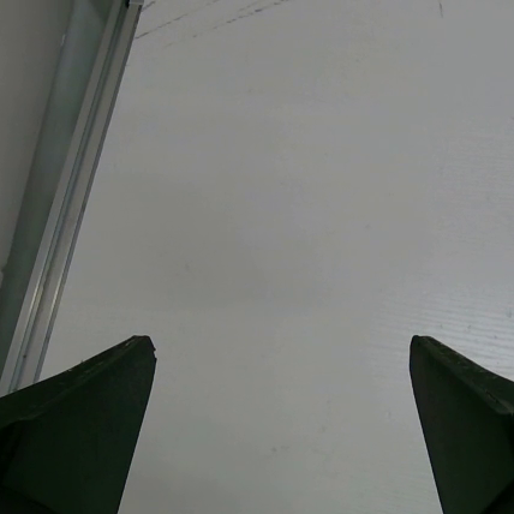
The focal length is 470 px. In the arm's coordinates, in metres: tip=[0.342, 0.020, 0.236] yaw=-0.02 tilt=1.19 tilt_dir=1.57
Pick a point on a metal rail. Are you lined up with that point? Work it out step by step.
Metal rail: pixel (53, 252)
Spot straight below the gripper: (305, 402)
Error right in the image: about -0.238 m
Error up in the image: about 0.141 m
Image right, in the arm's axes = (cos(yaw), sin(yaw)) = (cos(-0.02), sin(-0.02)) = (1.000, -0.020)
Image up, in the arm's axes = (-sin(yaw), cos(yaw)) = (0.020, 1.000)
Move = error right * image right + error up * image up = -0.238 * (1.000, -0.020) + 0.141 * (0.020, 1.000) = (-0.235, 0.146) m
New position = tip + move = (0.342, 0.020) + (-0.235, 0.146) = (0.107, 0.166) m
Distance to move = sqrt((-0.235)^2 + 0.146^2) = 0.277 m
Lined up (within 0.02 m)? 0.277 >= 0.02, so no
